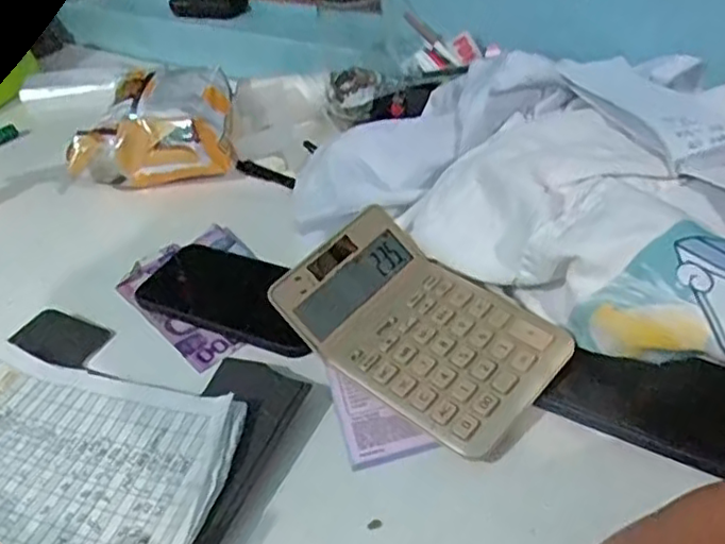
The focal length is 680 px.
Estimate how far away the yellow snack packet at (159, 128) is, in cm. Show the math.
Edge pixels: (66, 149), (233, 149)
Actual span ≈ 17.0 cm
Span in the image = 233 - 66 = 167 px
Depth = focal length × actual span / span in the image = 680 × 17.0 / 167 = 69.2 cm
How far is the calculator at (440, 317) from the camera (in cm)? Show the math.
Edge pixels: (308, 255), (530, 404)
Actual span ≈ 17.3 cm
Span in the image = √((530 - 308)² + (404 - 255)²) = 267 px
Depth = focal length × actual span / span in the image = 680 × 17.3 / 267 = 44.1 cm
